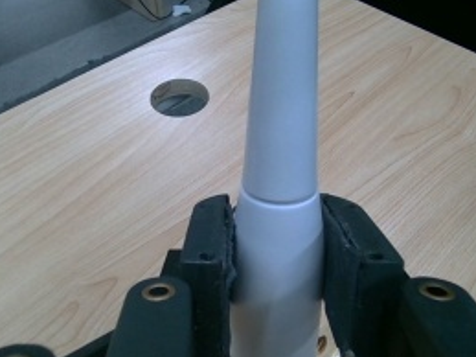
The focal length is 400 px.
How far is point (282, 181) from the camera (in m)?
0.084
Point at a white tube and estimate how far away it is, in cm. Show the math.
Pixel: (274, 304)
Edges: (238, 204), (320, 207)
Apparent span = sqrt((320 - 238)^2 + (207 - 204)^2) = 82 px
True span ≈ 1.8 cm
Depth = focal length * true span / apparent span = 400 * 1.8 / 82 = 8.8 cm
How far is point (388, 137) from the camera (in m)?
0.311
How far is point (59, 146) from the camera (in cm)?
30.3
